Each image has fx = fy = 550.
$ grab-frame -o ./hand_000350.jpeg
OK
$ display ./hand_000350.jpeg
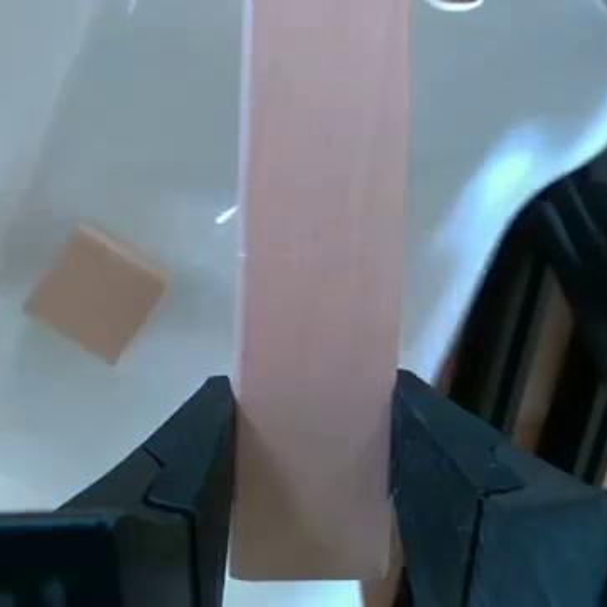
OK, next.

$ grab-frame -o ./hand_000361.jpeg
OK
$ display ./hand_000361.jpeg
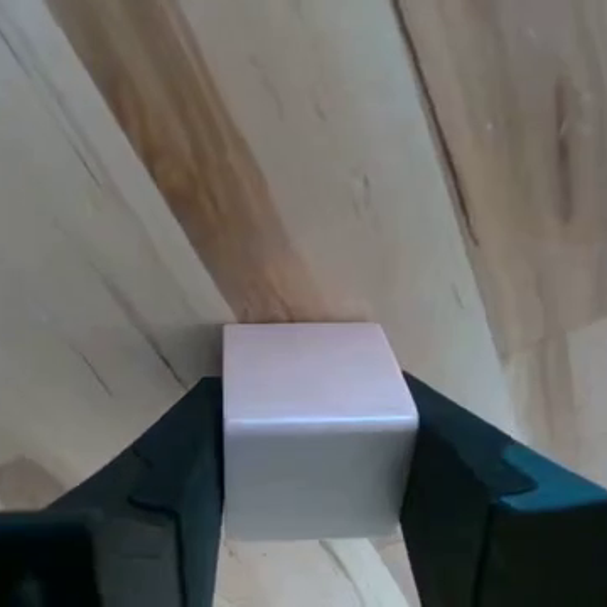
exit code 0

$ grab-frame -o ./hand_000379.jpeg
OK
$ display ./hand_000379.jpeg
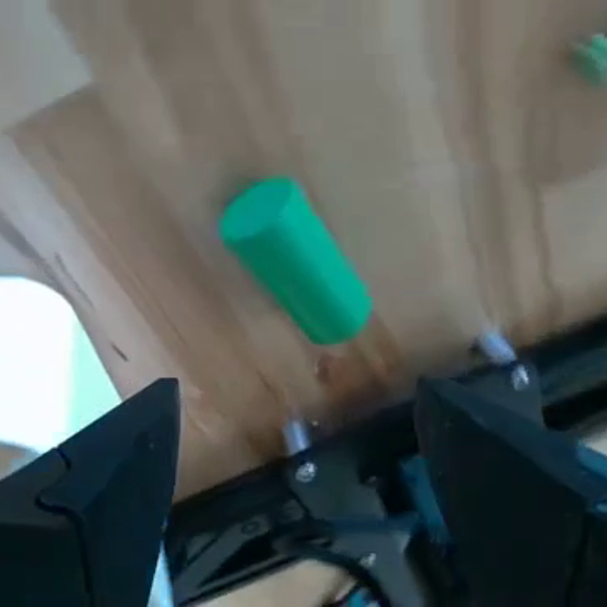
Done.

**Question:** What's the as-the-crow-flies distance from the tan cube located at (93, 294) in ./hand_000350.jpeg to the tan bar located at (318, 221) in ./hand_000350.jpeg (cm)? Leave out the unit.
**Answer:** 9

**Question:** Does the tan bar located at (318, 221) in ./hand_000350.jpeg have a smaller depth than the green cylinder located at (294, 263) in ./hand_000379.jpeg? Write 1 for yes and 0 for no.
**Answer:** 1

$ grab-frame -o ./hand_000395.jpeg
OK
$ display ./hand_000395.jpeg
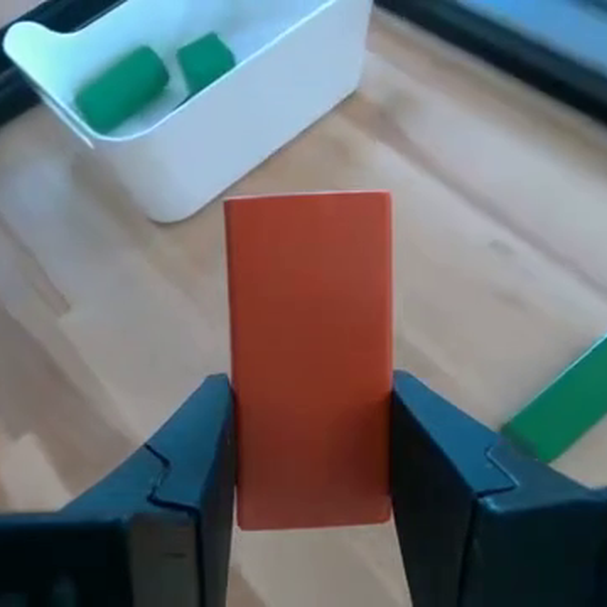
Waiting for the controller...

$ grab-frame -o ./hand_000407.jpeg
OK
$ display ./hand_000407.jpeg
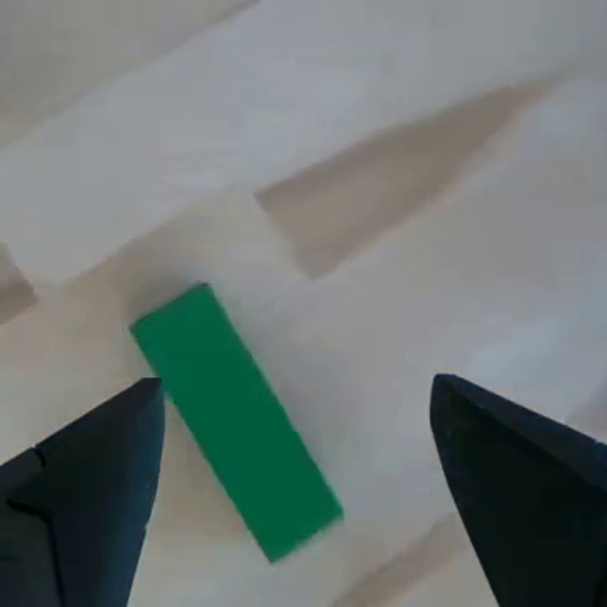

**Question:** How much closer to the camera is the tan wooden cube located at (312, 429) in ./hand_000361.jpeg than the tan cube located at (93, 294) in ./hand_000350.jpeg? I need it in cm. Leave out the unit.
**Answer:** 8

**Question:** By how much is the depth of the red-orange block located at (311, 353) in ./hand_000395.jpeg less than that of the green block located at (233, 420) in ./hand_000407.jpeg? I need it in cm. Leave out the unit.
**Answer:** 6

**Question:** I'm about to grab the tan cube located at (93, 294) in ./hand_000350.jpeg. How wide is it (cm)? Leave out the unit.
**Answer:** 3

